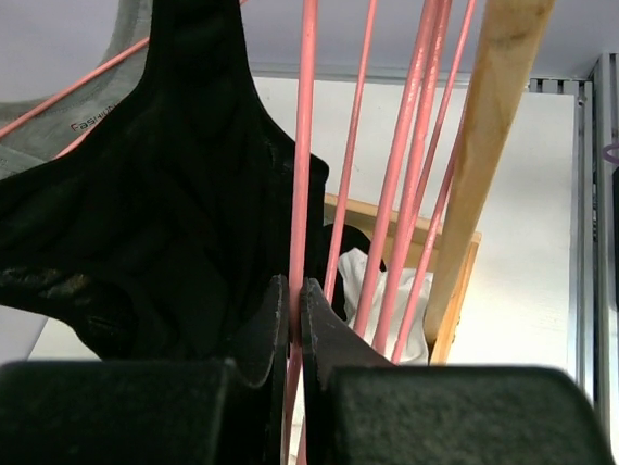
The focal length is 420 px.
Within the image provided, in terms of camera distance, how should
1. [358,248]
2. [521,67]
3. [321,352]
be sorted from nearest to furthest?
[321,352], [521,67], [358,248]

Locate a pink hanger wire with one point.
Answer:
(305, 130)

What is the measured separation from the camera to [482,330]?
0.51 meters

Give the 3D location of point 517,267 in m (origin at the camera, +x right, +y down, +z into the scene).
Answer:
(0.264, 0.045, 0.538)

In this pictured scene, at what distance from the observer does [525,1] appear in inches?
4.43

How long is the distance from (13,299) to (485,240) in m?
0.52

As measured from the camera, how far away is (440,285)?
0.32m

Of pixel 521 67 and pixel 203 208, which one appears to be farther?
pixel 203 208

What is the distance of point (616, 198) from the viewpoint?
54.9 centimetres

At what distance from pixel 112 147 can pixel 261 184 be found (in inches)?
5.21

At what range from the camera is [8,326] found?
0.57m

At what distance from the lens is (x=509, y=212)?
57.3 centimetres

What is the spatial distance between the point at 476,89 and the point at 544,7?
1.34 inches

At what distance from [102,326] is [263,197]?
0.20 m

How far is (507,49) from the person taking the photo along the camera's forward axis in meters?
0.13

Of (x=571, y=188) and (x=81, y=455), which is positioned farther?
(x=571, y=188)

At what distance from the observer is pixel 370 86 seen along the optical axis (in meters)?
0.72

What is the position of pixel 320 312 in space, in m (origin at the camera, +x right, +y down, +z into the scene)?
(0.003, 0.020, 0.105)
